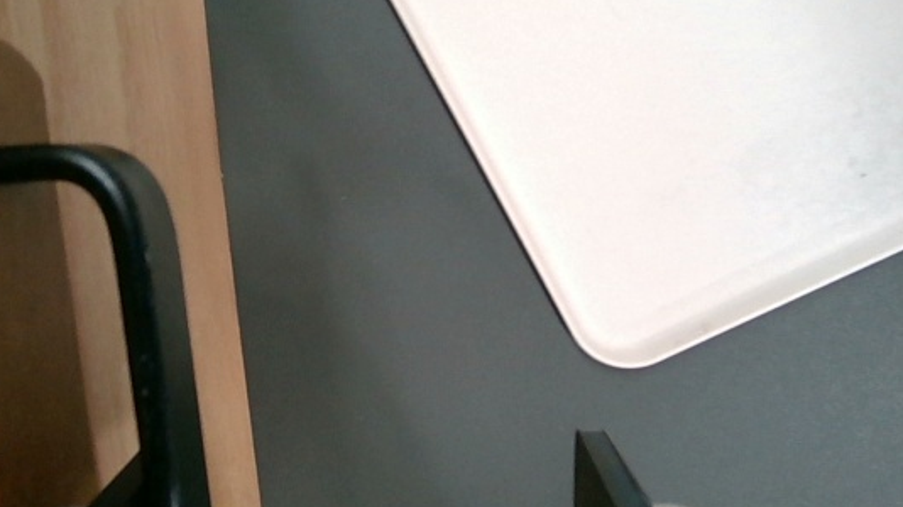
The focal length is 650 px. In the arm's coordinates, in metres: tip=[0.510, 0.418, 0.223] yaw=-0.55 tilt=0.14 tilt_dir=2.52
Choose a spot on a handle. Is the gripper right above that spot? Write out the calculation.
Handle: pixel (147, 323)
Where the gripper would land: (460, 261)
Gap right in the picture ≈ -0.033 m
Gap up in the picture ≈ 0.040 m, after correcting for the viewing angle (in raw pixels, the point is below the landing spot)
Picture right, in the arm's axes = (cos(yaw), sin(yaw)) = (cos(-0.55), sin(-0.55)) = (0.853, -0.523)
Picture up, in the arm's axes = (-sin(yaw), cos(yaw)) = (0.523, 0.853)
Move = gap right * picture right + gap up * picture up = -0.033 * (0.853, -0.523) + 0.040 * (0.523, 0.853) = (-0.007, 0.051) m
Target = tip + move = (0.510, 0.418) + (-0.007, 0.051) = (0.503, 0.469) m
Length of the move = sqrt((-0.007)^2 + 0.051^2) = 0.051 m
Lined up (within 0.02 m)? 0.051 >= 0.02, so no
